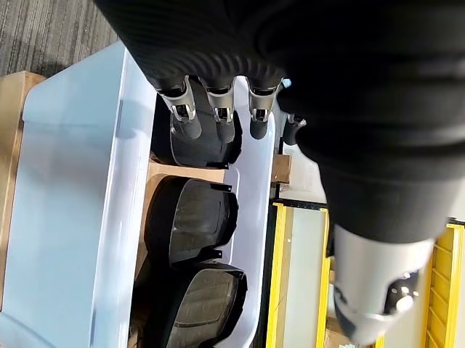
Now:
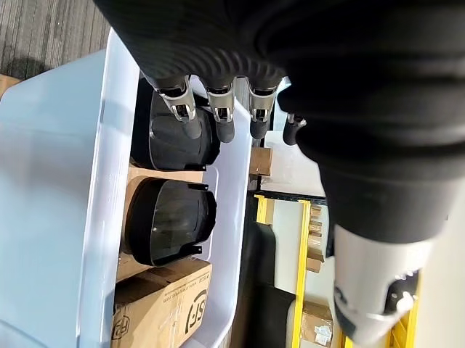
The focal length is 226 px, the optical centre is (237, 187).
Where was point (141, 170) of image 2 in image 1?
[162, 166]
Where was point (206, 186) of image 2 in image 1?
[229, 187]
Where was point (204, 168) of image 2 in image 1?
[226, 166]
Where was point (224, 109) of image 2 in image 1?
on the gripper
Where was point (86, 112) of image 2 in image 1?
[109, 101]
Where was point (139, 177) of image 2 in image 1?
[160, 174]
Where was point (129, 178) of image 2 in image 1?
[150, 175]
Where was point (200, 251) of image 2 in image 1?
[220, 256]
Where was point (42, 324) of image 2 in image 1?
[57, 326]
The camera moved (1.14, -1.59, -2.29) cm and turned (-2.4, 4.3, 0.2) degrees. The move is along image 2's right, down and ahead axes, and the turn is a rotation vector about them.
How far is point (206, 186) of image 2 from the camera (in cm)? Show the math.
In image 1: (229, 187)
Lens distortion: small
Without the rotation = (229, 187) rotated by (2.4, -4.3, -0.2) degrees = (212, 178)
Disparity in y = 178 − 186 = -8 px, too small to triangulate
Depth ≈ 50.5 cm
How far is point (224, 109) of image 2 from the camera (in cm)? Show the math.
In image 1: it moves with the camera, so can't triangulate
Depth ≈ 15.9 cm
